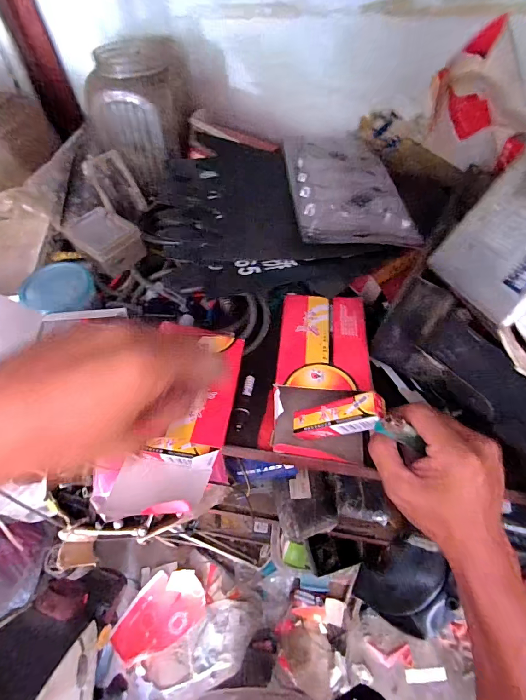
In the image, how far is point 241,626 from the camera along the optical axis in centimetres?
123.7

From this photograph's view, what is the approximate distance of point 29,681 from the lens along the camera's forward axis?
757mm

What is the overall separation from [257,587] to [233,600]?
0.449ft

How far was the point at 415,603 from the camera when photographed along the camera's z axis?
22.89 inches

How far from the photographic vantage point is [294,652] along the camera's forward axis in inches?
46.84

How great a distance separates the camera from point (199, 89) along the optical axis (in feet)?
1.779

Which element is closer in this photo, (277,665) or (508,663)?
(508,663)

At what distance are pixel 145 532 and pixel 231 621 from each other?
1.004m

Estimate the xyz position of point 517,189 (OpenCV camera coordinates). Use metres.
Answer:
(0.160, -0.101, 0.219)

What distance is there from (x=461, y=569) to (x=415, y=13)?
62.1cm

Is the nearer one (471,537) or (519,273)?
(519,273)

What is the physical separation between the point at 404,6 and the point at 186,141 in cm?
32.5

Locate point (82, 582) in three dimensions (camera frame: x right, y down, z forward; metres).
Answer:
(-0.486, 0.628, 0.941)

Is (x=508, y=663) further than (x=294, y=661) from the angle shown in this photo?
No

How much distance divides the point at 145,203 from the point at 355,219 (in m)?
0.332

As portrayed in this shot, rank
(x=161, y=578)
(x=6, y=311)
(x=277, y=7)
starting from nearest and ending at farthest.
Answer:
(x=6, y=311), (x=277, y=7), (x=161, y=578)

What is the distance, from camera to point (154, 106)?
1.516ft

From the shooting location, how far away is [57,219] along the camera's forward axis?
482 millimetres

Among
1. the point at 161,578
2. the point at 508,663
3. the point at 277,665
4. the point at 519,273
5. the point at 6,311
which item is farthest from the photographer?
the point at 161,578

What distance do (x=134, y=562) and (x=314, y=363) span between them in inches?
55.85

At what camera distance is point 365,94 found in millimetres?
525

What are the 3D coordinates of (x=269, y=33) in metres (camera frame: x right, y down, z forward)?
(0.009, -0.432, 0.477)

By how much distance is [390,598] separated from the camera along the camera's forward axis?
0.607m
